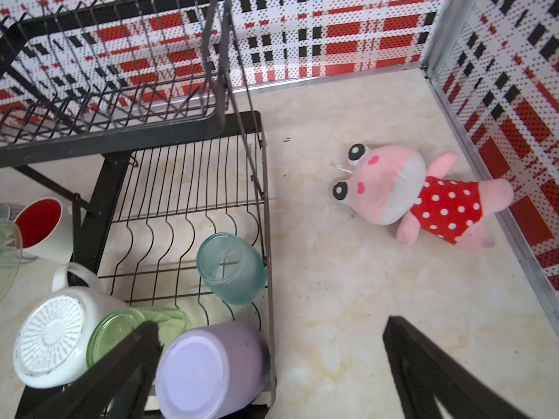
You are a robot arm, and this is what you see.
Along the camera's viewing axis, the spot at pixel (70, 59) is 497 millimeters out.
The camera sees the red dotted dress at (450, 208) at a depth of 317 millimeters.
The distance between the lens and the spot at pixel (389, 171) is 322 millimeters.
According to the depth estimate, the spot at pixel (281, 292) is 350 millimeters from the camera.
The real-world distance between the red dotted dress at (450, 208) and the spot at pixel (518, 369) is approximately 187 millimeters.
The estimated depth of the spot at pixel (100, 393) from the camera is 63 millimeters.
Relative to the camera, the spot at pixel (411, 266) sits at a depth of 348 millimeters.
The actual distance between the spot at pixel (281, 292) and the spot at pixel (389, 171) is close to 220 millimeters.
